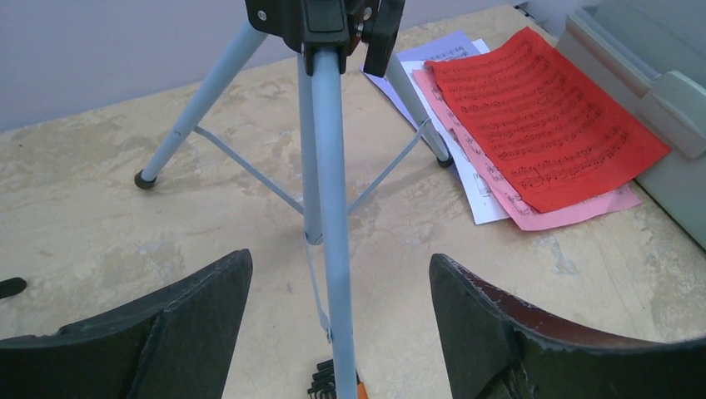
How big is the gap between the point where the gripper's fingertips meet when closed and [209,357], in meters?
0.06

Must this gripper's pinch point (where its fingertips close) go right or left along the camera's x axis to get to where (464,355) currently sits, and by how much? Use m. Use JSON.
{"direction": "right", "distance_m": 0.037}

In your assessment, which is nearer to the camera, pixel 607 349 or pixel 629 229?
pixel 607 349

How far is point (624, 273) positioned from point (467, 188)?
19.9 centimetres

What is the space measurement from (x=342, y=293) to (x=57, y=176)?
392 mm

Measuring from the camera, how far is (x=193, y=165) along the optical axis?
423mm

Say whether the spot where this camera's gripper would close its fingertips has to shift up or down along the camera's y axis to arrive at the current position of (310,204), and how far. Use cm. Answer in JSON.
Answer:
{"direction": "up", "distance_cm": 2.2}

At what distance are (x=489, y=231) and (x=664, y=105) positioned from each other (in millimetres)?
241

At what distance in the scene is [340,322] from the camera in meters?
0.20

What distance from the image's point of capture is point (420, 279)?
1.224 ft

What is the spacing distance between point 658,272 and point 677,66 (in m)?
0.23

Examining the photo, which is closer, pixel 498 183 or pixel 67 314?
pixel 67 314

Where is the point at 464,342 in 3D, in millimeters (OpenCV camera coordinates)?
(29, 39, 98)

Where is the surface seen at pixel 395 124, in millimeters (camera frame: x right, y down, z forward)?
(53, -105, 494)

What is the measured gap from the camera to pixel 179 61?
470 mm

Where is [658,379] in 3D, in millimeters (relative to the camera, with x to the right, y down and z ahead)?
(34, 20, 40)

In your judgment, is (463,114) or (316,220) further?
(463,114)

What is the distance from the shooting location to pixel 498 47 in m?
0.60

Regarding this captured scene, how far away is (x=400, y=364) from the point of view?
12.84 inches

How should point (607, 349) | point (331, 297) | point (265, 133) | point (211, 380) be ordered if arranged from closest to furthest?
point (607, 349), point (211, 380), point (331, 297), point (265, 133)

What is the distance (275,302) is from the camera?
0.34 meters

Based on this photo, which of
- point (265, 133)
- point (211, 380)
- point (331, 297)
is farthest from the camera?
point (265, 133)

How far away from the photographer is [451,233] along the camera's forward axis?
1.337ft

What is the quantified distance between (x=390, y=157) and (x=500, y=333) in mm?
394

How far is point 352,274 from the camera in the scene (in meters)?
0.37

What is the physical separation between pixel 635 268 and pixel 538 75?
30.9 centimetres

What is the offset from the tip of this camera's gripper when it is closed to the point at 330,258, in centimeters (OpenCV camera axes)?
(-0.7, 0.6, 3.8)
